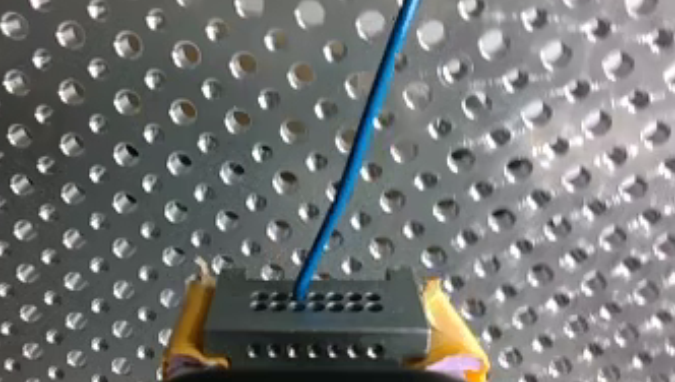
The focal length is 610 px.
Operator: what depth is the spot at 468,104 at
Report lengths in cm. Return JSON.
Robot: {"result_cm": 21.2}
Operator: How far is the spot at 446,283 located from the spot at 468,104, in cm? Return JSON.
Robot: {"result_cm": 7.1}
Operator: Determine whether the spot at 62,299 or the spot at 495,82 is closer to the camera. Return JSON.
Robot: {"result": "spot at 495,82"}
Operator: Could you check if the spot at 493,183 is closer to the camera than 10 centimeters? Return JSON.
Robot: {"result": false}
Operator: Where along the depth axis is the spot at 82,70, counting from the camera, in cm? Return JSON.
Robot: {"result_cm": 21.3}
Operator: Camera-to-spot at 446,283 range, in cm? Return JSON.
Robot: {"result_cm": 23.9}
Operator: Say the depth of the spot at 615,324. Report lengths in cm. Return JSON.
Robot: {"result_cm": 24.2}
